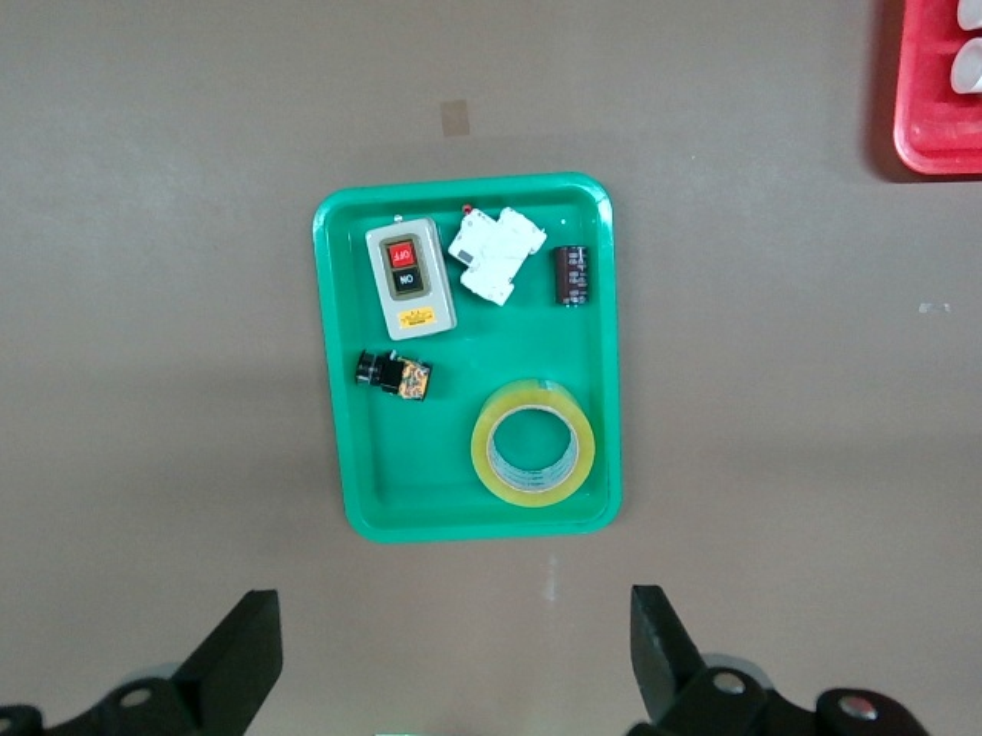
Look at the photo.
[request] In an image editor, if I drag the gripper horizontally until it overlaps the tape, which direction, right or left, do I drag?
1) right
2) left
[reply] 1
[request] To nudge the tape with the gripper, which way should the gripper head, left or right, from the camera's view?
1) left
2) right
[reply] 2
